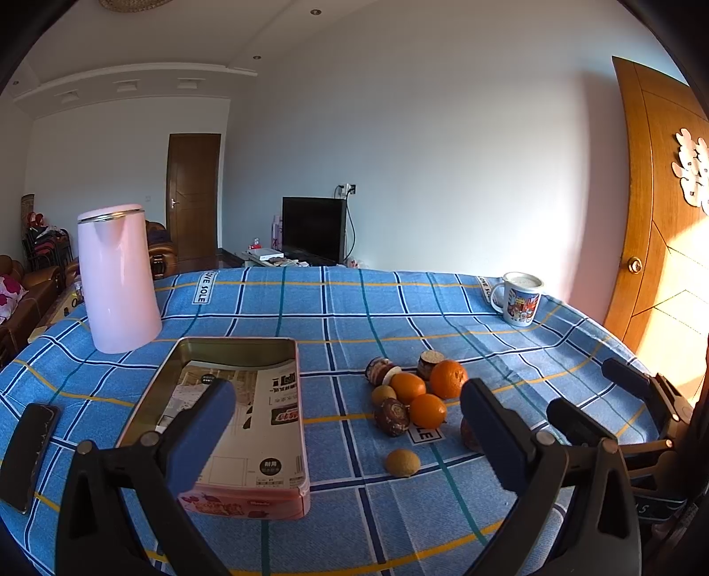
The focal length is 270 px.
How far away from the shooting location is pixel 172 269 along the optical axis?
274.9cm

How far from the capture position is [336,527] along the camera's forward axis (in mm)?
147

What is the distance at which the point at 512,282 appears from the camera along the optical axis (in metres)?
0.49

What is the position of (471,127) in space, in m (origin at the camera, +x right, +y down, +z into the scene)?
(0.648, -0.913, 1.079)

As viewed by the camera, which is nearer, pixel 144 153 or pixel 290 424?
pixel 290 424

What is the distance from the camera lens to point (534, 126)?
83.8cm

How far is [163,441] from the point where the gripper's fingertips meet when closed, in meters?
0.09

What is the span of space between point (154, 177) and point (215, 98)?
5.310ft

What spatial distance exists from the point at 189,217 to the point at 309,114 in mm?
2764

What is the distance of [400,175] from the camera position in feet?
4.89

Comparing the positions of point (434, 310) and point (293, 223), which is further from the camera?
point (293, 223)

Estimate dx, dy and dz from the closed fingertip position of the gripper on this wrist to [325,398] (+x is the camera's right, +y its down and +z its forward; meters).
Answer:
(-0.023, 0.071, 0.156)

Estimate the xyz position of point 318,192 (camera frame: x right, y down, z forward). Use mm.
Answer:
(-233, -910, 2082)

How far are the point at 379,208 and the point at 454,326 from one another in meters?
1.35

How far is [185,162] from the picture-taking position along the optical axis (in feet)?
10.67

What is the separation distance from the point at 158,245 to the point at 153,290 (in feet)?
10.22

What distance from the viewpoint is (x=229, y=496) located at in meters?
0.13

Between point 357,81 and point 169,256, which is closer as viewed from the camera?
point 357,81

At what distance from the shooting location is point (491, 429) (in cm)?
7.8

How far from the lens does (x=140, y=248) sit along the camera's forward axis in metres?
0.32

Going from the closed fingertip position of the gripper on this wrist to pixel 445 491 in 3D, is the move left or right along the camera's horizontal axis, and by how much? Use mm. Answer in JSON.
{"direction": "right", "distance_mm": 83}

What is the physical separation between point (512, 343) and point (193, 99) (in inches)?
191.58

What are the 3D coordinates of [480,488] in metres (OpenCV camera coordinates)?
(0.116, 0.161, 0.174)

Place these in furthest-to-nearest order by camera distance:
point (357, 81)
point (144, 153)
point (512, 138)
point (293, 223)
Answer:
point (144, 153) > point (293, 223) > point (357, 81) > point (512, 138)

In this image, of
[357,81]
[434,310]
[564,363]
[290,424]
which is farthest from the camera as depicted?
[357,81]

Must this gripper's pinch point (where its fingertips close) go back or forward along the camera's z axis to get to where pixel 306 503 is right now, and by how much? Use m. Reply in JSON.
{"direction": "forward", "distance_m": 0.020}

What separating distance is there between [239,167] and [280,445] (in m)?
3.86
